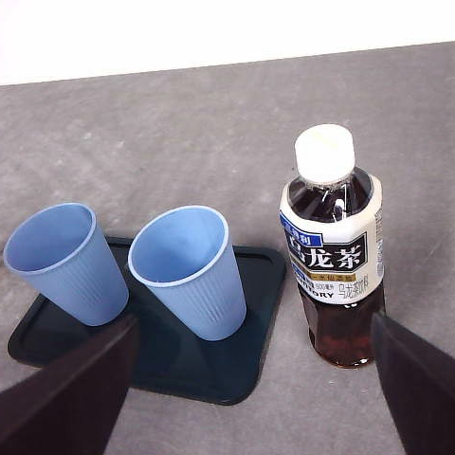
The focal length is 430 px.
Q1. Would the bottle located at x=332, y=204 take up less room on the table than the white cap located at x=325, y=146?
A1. no

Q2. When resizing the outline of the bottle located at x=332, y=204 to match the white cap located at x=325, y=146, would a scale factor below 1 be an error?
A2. no

